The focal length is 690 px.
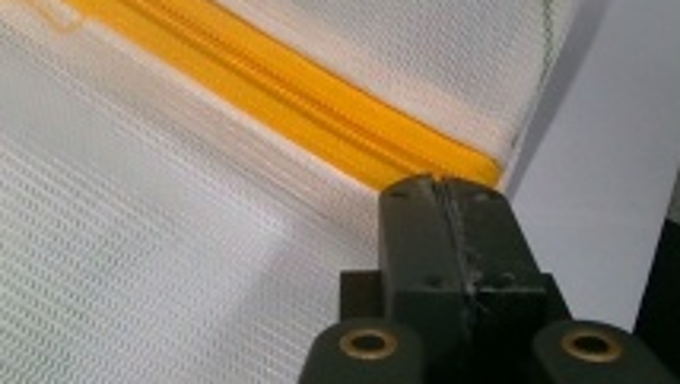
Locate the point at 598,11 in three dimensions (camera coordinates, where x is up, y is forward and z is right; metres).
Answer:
(0.041, 0.157, 0.059)

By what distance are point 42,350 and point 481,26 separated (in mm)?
87

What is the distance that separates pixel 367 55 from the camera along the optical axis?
4.89 inches

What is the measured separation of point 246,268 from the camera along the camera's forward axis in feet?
0.344

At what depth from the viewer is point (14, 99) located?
0.367 feet

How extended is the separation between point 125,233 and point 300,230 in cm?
2.6

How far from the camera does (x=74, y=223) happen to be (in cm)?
10.3

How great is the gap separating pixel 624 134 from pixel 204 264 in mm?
88

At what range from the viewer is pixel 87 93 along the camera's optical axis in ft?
0.379

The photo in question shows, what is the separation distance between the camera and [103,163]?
109mm

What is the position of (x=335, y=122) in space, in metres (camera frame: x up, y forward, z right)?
(0.012, 0.120, -0.001)

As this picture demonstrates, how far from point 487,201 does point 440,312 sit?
1.03 inches

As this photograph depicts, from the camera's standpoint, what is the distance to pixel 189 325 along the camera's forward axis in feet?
0.323

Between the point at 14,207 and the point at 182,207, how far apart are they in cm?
2.4

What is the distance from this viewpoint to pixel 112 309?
0.319 ft

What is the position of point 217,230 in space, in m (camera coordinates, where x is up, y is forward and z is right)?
(-0.006, 0.107, -0.019)

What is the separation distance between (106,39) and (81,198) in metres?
0.032

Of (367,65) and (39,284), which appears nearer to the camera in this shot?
(39,284)

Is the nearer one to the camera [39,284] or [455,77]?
[39,284]

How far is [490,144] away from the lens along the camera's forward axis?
4.85 inches

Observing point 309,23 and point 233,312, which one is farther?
point 309,23
